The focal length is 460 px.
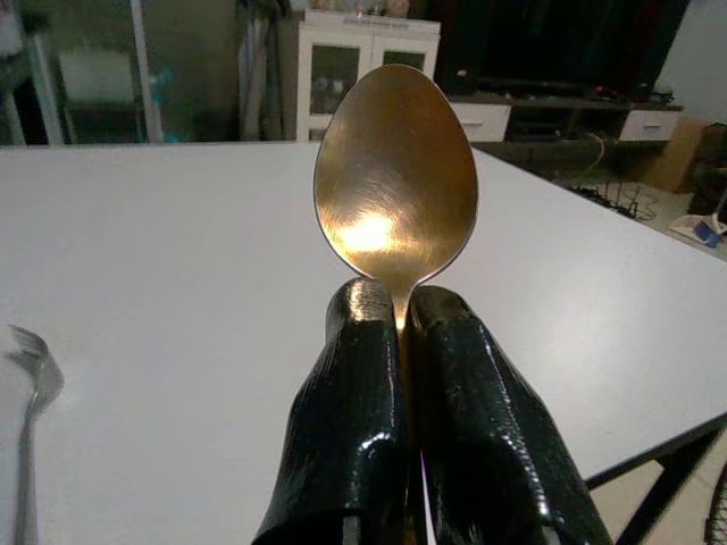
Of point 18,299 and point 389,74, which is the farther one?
point 18,299

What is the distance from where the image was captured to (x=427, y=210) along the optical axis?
0.120m

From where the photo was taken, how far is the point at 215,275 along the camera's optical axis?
384mm

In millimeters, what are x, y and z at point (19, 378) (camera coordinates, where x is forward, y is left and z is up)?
(260, 194, -62)

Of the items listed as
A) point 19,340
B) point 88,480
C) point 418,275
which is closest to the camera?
point 418,275

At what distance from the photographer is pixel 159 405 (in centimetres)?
25.5

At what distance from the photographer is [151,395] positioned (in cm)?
26.1

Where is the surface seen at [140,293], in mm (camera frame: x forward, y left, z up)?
(349, 169, -19)

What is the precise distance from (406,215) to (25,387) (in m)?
0.253

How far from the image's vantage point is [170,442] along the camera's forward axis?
23.5cm

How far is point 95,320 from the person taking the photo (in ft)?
1.029

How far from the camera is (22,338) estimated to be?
11.32 inches

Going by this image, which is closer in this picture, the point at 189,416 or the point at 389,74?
the point at 389,74

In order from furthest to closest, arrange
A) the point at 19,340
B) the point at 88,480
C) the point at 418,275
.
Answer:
the point at 19,340 → the point at 88,480 → the point at 418,275

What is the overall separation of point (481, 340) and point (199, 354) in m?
0.257

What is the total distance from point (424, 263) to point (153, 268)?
328 millimetres

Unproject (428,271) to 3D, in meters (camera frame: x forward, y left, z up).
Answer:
(0.116, -0.016, -0.001)

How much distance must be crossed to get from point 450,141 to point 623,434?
0.782 feet

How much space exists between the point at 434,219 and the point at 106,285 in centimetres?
32.0

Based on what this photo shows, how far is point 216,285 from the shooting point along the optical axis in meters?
0.369

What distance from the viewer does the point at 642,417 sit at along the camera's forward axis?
0.286m

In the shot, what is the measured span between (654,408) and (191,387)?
28.9 centimetres

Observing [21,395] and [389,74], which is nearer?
[389,74]
